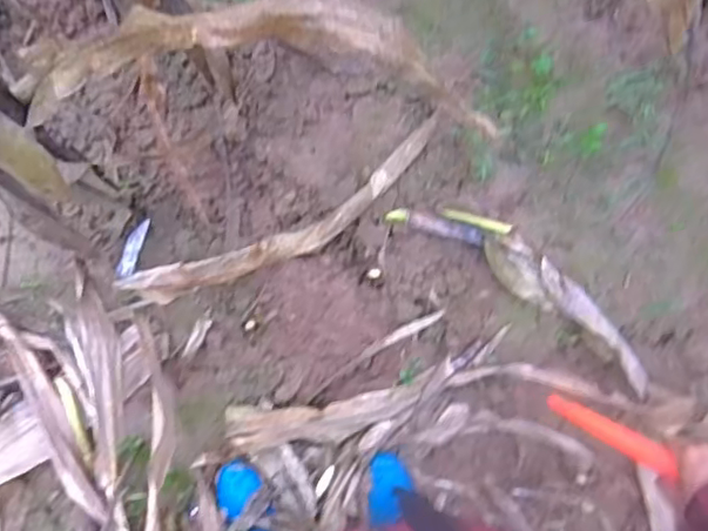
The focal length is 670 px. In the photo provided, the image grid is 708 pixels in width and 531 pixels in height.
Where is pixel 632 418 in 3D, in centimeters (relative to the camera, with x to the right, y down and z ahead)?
(47.7, 26.3, 112.6)

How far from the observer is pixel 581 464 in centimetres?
115.0

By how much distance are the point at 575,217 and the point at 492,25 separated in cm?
43.7

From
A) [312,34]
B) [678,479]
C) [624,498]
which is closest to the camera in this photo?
[678,479]

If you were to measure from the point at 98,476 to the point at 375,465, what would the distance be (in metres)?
0.469

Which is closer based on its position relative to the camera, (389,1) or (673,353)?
(673,353)

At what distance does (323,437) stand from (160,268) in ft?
1.380

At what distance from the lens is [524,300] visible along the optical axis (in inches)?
47.18

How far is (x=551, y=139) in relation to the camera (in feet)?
4.172

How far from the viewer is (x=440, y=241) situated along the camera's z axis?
4.068ft

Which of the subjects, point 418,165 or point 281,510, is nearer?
point 281,510

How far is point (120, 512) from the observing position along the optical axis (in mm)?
1145

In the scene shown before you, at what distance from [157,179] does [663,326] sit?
983mm

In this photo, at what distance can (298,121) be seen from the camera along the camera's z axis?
1292 mm

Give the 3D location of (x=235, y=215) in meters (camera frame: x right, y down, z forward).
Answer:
(-0.223, -0.094, 1.264)

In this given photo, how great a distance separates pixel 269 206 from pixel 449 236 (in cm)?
34.6

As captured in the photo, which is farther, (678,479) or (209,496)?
(209,496)

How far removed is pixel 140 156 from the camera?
1.259 m

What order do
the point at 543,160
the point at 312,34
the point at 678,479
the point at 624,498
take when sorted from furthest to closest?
1. the point at 543,160
2. the point at 624,498
3. the point at 312,34
4. the point at 678,479

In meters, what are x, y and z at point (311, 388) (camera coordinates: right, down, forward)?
(-0.075, 0.219, 1.192)

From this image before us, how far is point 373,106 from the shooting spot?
1.300m

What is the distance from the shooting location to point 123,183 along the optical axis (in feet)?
4.095

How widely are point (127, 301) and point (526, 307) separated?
73.1 cm
